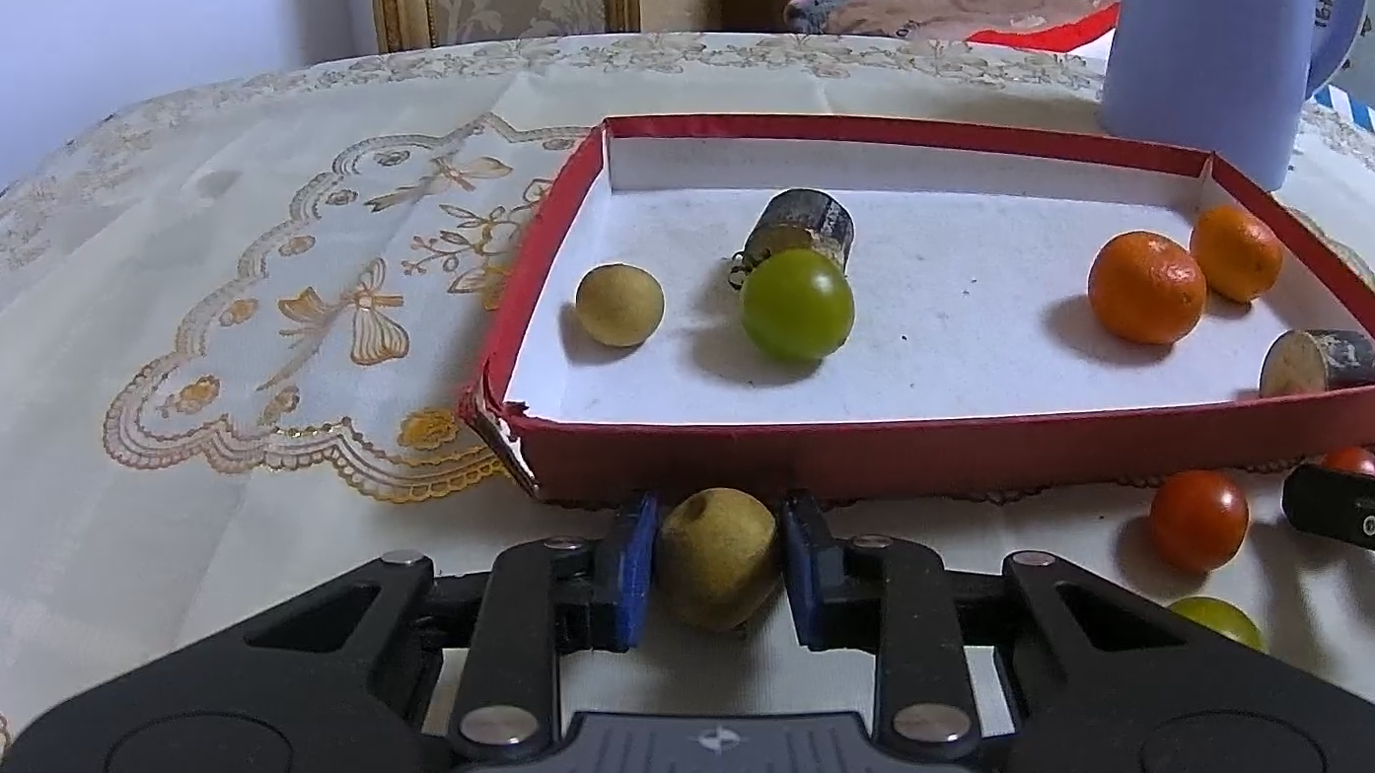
**Shove the small tan fruit @ (616, 300) toward the red tomato @ (1197, 509): does it go left or right in this picture?**
right

**If a photographer sorted just the small tan fruit @ (616, 300) and the red tomato @ (1197, 509) into near and far layers, would the red tomato @ (1197, 509) go in the background or the foreground?**
the foreground

**If objects in the photo were listed from top to bottom, which of the red tomato @ (1197, 509) or the small tan fruit @ (616, 300) would come earlier?**
the small tan fruit

**After the green tomato @ (798, 304) and the red tomato @ (1197, 509) trade places, the red tomato @ (1197, 509) ends up on which side of where it started in the image, left or right?**
left

**Suppose a sound pulse were emitted from the camera. Which would it hit later, the red tomato @ (1197, 509) or the small tan fruit @ (616, 300)?**
the small tan fruit

